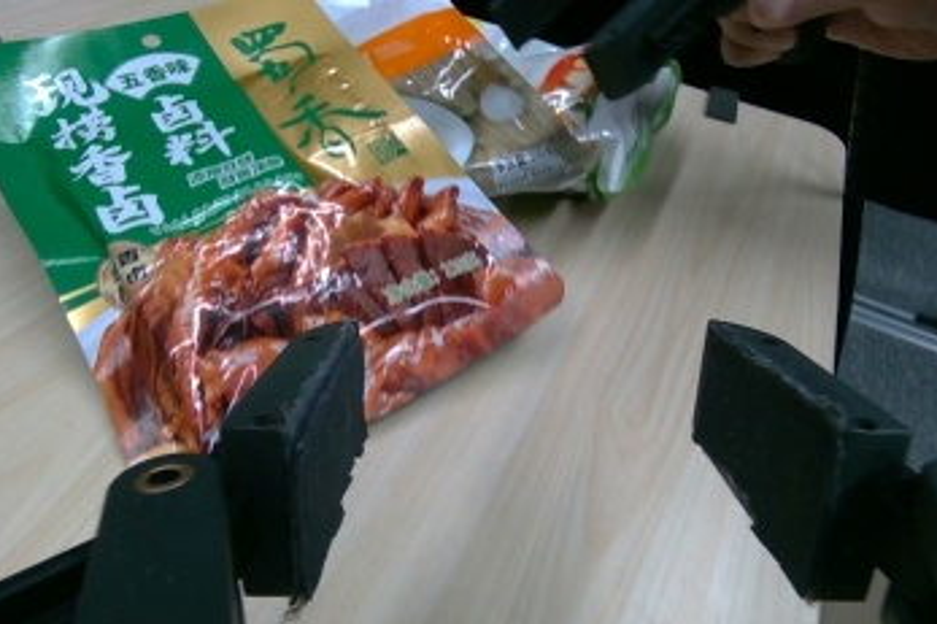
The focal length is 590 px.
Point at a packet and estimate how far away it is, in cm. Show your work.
Location: (244, 203)
Edges: (55, 287), (412, 113)
Apparent size = √((412 - 55)² + (287 - 113)²) = 397 px
Real size ≈ 15.6 cm
Distance = focal length · real size / apparent size = 590 · 15.6 / 397 = 23.2 cm
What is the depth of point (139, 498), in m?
0.062
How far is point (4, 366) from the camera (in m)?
0.207
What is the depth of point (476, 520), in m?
0.187
